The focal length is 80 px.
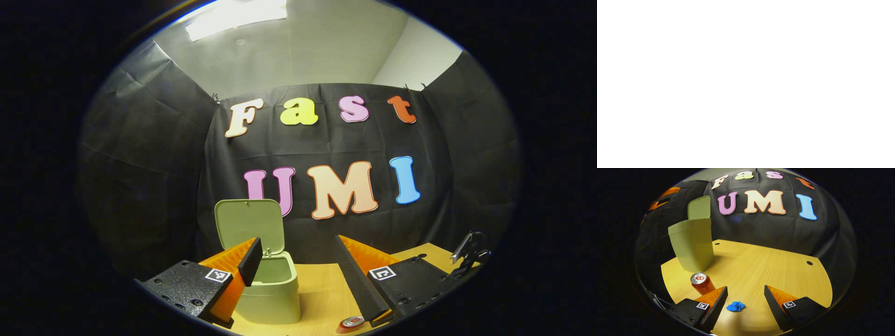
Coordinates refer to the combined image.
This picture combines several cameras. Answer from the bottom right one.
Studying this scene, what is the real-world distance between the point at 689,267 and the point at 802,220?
2.754 ft

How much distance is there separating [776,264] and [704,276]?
14.49 inches

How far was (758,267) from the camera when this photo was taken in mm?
388

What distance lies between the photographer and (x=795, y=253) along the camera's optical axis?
20.71 inches

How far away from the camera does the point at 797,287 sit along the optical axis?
23.6 cm

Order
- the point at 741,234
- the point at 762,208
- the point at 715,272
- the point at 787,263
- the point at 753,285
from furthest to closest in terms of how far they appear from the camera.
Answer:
the point at 741,234
the point at 762,208
the point at 787,263
the point at 715,272
the point at 753,285

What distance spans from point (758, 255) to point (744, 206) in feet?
1.663

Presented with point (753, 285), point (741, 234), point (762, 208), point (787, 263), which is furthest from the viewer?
point (741, 234)

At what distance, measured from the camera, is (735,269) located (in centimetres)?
36.5

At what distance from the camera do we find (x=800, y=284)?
247 millimetres

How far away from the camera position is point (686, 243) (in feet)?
0.731

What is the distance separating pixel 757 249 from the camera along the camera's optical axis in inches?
22.96

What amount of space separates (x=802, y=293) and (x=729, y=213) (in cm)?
85.0

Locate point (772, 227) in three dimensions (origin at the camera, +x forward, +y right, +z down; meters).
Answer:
(0.535, 0.209, -0.246)

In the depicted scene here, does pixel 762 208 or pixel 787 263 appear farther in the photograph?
pixel 762 208

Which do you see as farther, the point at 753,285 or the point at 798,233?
the point at 798,233

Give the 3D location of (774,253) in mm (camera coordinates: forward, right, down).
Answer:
(526, 210, -2)

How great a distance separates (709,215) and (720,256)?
12.62 inches

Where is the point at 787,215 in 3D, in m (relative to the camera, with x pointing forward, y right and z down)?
(0.436, 0.319, -0.340)

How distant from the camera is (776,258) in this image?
471 mm

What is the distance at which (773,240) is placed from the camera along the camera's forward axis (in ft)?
1.912

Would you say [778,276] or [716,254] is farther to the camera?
[716,254]

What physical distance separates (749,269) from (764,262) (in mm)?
115
